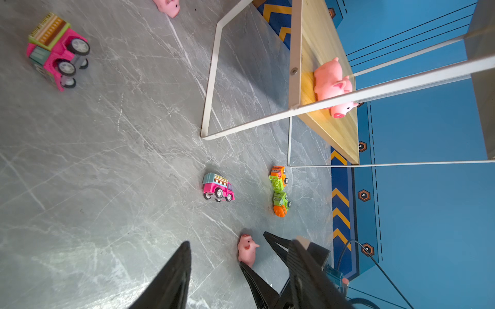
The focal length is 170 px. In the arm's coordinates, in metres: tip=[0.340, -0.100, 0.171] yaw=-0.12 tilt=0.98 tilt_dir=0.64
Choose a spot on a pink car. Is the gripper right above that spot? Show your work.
Pink car: pixel (217, 187)
Where the gripper would land: (138, 212)
Gap right in the image ~ 0.095 m
Gap up in the image ~ 0.025 m
Image right, in the arm's axes = (cos(yaw), sin(yaw)) = (cos(-0.12), sin(-0.12)) = (0.993, -0.120)
Image up, in the arm's axes = (-sin(yaw), cos(yaw)) = (0.120, 0.993)
Move = gap right * image right + gap up * image up = 0.095 * (0.993, -0.120) + 0.025 * (0.120, 0.993) = (0.097, 0.013) m
New position = tip + move = (0.340, -0.100) + (0.097, 0.013) = (0.437, -0.087) m
Length of the move = sqrt(0.097**2 + 0.013**2) = 0.098 m
Lined up (within 0.02 m)? 0.098 >= 0.02, so no
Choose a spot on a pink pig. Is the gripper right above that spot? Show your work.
Pink pig: pixel (246, 247)
Where the gripper would land: (138, 212)
Gap right in the image ~ 0.174 m
Gap up in the image ~ -0.077 m
Image right, in the arm's axes = (cos(yaw), sin(yaw)) = (cos(-0.12), sin(-0.12)) = (0.993, -0.120)
Image up, in the arm's axes = (-sin(yaw), cos(yaw)) = (0.120, 0.993)
Move = gap right * image right + gap up * image up = 0.174 * (0.993, -0.120) + (-0.077) * (0.120, 0.993) = (0.164, -0.097) m
New position = tip + move = (0.340, -0.100) + (0.164, -0.097) = (0.504, -0.197) m
Length of the move = sqrt(0.164**2 + (-0.097)**2) = 0.191 m
Lined up (within 0.02 m)? 0.191 >= 0.02, so no
